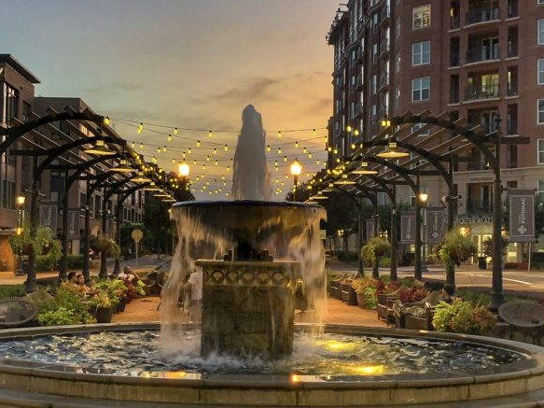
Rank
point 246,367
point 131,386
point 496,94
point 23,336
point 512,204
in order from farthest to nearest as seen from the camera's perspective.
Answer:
point 496,94
point 512,204
point 23,336
point 246,367
point 131,386

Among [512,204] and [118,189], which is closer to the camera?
[512,204]

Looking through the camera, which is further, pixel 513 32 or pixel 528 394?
pixel 513 32

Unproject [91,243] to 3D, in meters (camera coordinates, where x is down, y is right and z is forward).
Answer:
(1.55, -7.13, 29.23)

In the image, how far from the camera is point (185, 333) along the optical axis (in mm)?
13592

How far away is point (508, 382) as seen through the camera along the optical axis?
315 inches

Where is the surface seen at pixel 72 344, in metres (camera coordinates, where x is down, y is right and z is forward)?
(2.27, -3.24, 11.97)

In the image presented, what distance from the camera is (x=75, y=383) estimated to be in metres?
7.33

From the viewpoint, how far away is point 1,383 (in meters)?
7.73

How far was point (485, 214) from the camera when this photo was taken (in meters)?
67.8

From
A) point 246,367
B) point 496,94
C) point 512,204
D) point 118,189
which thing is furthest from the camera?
point 496,94

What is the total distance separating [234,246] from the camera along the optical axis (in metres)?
11.1

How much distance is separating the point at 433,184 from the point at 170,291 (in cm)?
5765

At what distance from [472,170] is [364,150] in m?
46.4

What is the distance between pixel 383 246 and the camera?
29445mm

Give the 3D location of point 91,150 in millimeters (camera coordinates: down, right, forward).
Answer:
(-1567, -5304, 21743)

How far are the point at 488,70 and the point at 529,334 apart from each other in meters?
56.0

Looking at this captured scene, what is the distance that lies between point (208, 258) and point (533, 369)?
5.11 metres

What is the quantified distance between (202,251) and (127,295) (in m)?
14.7

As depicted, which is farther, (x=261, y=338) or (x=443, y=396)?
(x=261, y=338)

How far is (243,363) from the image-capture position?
10.0m

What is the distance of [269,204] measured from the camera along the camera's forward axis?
33.6ft

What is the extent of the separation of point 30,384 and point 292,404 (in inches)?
106
